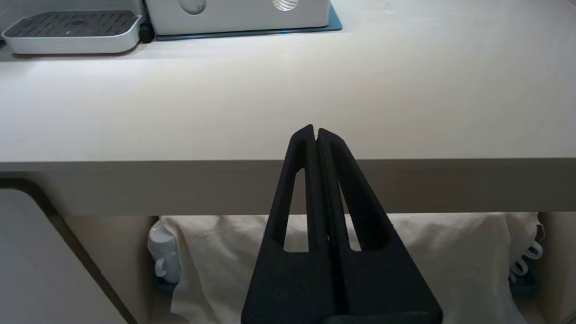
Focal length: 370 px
distance camera pixel (531, 87)
Answer in cm. Use a full sentence. -> From the lens, pixel (531, 87) is about 47.3 cm away.
distance camera pixel (430, 246)
Answer in cm. Use a full sentence. -> From the lens, pixel (430, 246) is about 69.4 cm away.
distance camera pixel (432, 84)
Answer in cm. Use a full sentence. -> From the lens, pixel (432, 84) is about 48.0 cm away.
